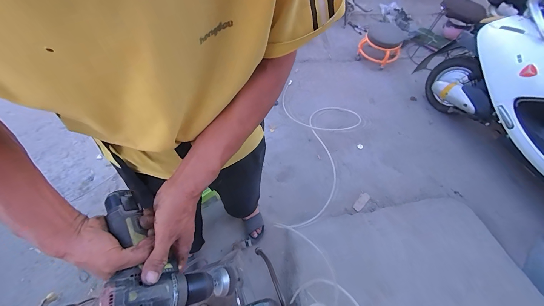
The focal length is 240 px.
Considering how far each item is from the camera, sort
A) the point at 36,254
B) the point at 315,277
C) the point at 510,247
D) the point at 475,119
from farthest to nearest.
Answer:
the point at 475,119, the point at 510,247, the point at 36,254, the point at 315,277

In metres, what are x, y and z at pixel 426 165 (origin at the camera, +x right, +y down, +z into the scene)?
(0.957, 0.078, 1.483)

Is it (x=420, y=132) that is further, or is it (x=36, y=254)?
(x=420, y=132)

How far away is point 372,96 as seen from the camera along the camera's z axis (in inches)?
71.27

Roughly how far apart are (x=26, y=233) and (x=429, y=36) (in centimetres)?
256.9

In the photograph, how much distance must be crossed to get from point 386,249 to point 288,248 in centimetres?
49.0

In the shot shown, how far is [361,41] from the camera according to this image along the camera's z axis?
1.87 m

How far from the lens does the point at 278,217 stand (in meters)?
1.28

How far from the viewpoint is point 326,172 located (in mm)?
1461

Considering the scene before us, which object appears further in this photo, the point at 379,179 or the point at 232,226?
the point at 379,179

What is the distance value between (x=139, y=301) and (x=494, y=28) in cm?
188.6

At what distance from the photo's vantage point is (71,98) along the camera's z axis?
246 millimetres

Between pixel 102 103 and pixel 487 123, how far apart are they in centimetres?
188.6

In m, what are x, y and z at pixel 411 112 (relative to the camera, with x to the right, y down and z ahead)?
(1.004, -0.290, 1.732)

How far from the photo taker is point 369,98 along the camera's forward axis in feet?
5.91

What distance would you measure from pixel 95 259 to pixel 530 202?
190.9 centimetres

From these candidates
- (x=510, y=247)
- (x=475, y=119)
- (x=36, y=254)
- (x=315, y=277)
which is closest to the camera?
(x=315, y=277)

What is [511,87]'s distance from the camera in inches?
49.32

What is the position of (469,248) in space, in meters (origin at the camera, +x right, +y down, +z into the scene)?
(0.998, 0.482, 1.209)

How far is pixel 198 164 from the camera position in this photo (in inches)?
14.03

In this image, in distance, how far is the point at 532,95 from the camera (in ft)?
3.95

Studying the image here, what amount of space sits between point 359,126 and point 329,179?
438 millimetres

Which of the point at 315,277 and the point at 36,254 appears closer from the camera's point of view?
the point at 315,277
